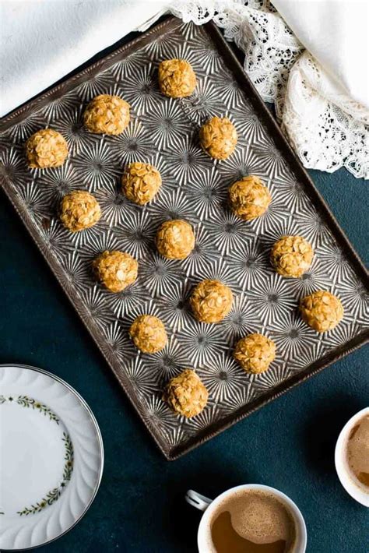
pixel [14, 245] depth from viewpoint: 794 millimetres.
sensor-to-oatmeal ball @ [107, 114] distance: 750 millimetres.
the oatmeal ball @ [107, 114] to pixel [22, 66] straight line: 78 millimetres.
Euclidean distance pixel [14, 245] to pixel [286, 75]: 276 millimetres.
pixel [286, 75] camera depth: 771 millimetres.
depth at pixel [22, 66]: 743 millimetres.
